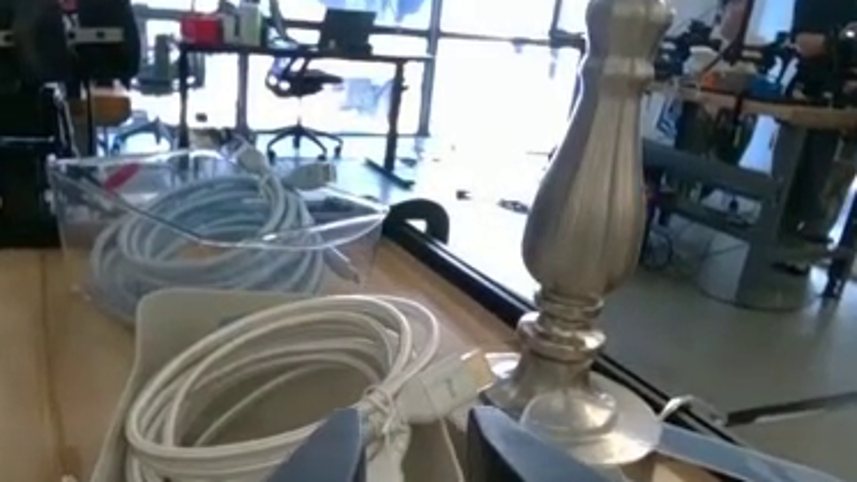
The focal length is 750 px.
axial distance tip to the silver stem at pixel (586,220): 26.0 centimeters
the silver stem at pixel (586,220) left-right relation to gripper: Right
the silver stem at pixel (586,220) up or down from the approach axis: Down
